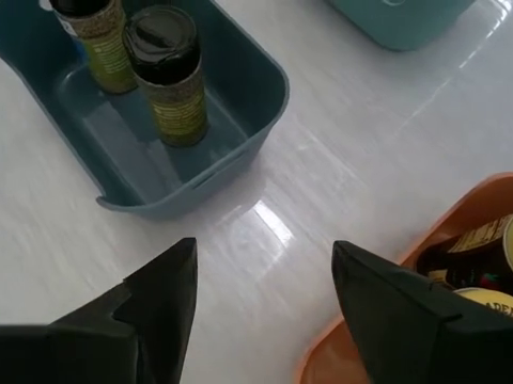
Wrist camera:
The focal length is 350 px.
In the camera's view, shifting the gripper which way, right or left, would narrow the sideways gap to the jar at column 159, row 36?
Left.
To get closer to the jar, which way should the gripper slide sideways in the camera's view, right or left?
Left.
